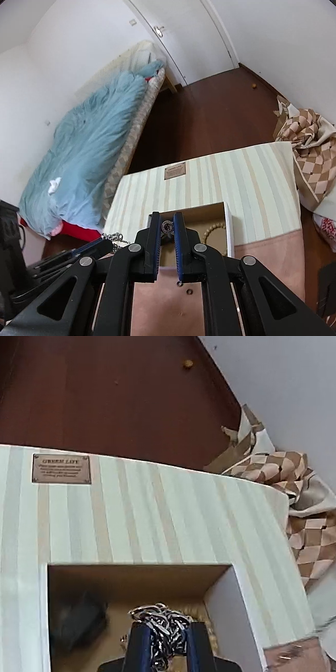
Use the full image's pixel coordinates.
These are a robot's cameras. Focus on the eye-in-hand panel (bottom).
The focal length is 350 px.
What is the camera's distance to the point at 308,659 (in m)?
0.362

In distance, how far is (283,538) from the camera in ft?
1.568

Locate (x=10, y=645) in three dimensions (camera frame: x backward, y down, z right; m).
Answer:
(-0.273, 0.125, -0.143)

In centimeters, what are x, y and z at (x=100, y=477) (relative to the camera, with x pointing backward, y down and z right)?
(-43.8, -3.4, -8.5)

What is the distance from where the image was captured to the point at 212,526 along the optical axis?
44.6 centimetres

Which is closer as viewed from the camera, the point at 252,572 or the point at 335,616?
the point at 252,572

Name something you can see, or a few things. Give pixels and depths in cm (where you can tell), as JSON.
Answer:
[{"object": "open cardboard box", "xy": [130, 573], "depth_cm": 29.9}, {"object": "bunched silver chain", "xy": [161, 621]}]

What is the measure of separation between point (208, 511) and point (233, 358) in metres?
1.337

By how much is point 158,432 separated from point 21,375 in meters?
0.631

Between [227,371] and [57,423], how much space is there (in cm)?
87.7

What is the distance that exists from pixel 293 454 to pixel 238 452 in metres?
0.167

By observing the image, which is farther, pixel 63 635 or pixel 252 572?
pixel 252 572

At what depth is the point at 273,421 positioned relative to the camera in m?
1.260

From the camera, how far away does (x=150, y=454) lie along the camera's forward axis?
3.975ft

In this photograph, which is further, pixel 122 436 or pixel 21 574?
pixel 122 436

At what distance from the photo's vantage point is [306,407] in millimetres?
1087

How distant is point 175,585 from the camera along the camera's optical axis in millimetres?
334

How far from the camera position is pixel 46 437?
1105 mm
